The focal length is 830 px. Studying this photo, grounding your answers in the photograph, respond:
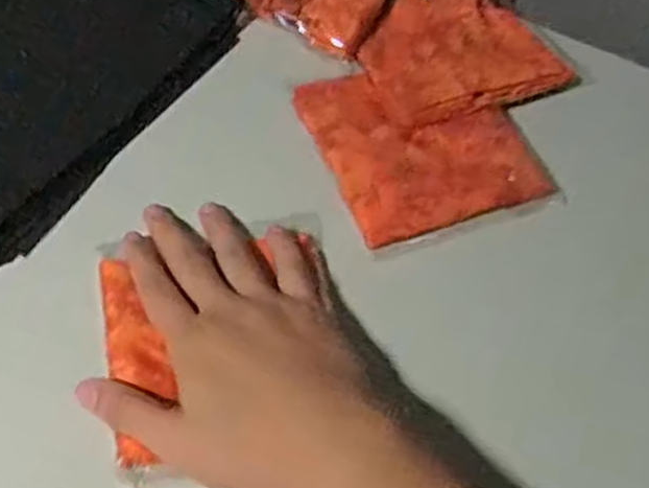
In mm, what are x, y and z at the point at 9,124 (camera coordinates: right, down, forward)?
(-184, -70, 477)

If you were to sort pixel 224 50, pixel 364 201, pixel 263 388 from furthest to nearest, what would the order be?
pixel 224 50, pixel 364 201, pixel 263 388

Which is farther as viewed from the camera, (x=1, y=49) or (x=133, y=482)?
(x=1, y=49)

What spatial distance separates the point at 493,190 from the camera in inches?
19.64

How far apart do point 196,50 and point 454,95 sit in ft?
0.542

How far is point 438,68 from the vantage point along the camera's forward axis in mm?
536

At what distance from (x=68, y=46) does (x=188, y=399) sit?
0.835 ft

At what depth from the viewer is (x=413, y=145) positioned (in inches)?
20.10

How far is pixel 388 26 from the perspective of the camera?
22.67 inches

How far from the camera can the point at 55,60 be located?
50.5 centimetres

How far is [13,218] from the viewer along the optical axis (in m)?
0.450

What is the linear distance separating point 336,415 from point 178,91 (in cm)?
26.3

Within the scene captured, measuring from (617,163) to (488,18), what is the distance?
0.424ft

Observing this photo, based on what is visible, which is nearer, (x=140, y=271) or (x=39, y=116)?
(x=140, y=271)

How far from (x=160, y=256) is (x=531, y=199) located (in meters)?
0.220

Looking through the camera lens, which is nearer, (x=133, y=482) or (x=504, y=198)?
(x=133, y=482)

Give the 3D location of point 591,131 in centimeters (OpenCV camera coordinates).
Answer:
(18.3, -7.7, 59.1)

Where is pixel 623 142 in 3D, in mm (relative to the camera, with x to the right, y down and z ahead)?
(201, -68, 581)

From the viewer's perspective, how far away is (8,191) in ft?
1.498

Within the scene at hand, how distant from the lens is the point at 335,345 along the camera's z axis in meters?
0.394

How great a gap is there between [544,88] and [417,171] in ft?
0.373

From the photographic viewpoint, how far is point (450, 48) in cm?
54.8

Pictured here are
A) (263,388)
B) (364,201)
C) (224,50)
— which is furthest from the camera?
(224,50)
